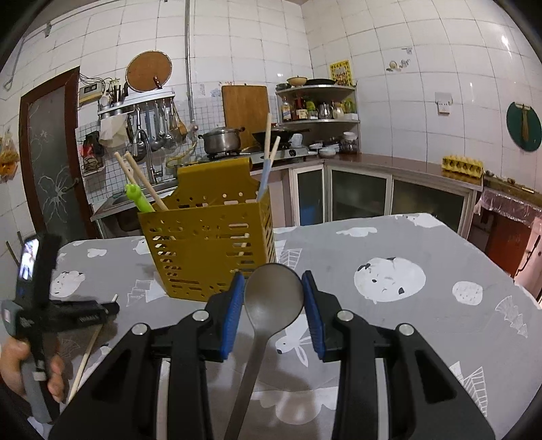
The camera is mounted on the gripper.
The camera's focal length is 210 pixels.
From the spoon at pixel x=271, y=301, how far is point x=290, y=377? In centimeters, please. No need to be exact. 10
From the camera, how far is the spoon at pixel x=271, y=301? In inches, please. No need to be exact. 5
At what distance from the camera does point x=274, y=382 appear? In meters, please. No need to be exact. 0.14
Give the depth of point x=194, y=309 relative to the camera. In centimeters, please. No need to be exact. 24
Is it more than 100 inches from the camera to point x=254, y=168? No
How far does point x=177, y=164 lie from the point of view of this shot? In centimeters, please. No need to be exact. 139
